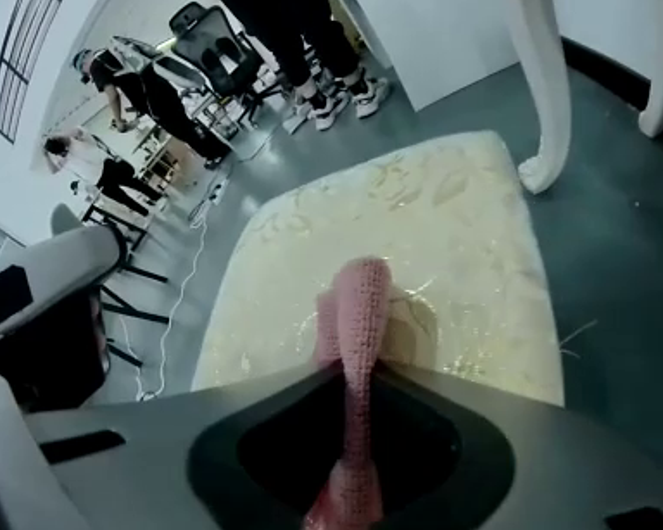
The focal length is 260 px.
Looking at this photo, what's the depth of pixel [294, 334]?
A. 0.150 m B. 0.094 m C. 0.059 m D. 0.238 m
A
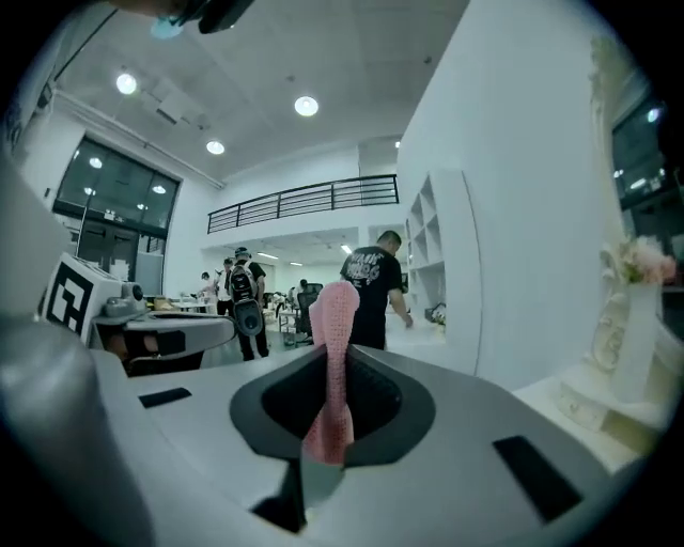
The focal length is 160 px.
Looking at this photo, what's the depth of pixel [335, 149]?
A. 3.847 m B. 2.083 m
A
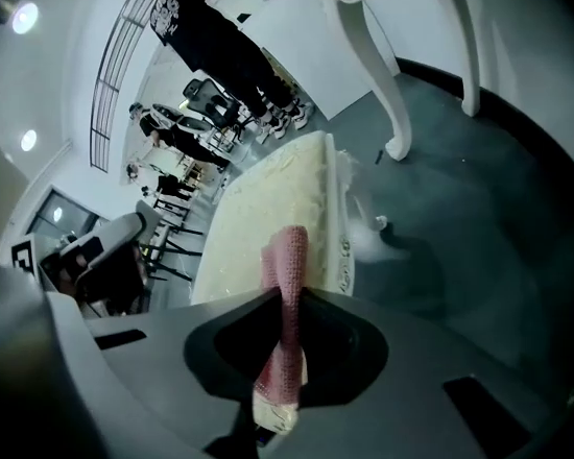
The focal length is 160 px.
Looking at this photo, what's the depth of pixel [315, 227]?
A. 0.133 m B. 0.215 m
A
